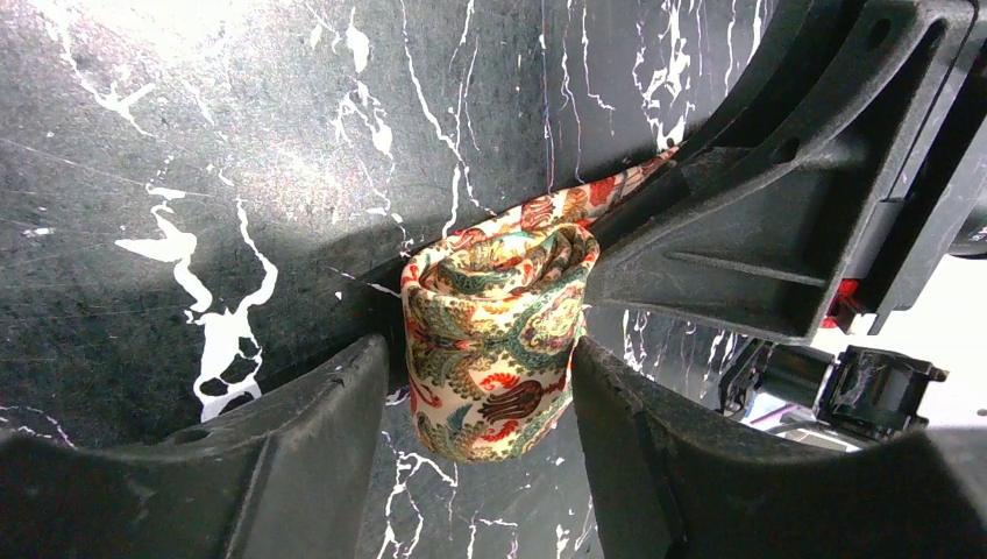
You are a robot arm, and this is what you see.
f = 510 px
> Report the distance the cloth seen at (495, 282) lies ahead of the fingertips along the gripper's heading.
1.0 cm
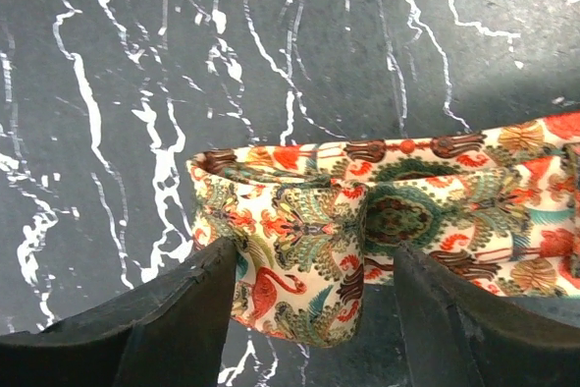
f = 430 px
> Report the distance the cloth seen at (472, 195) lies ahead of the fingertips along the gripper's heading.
1.3 cm
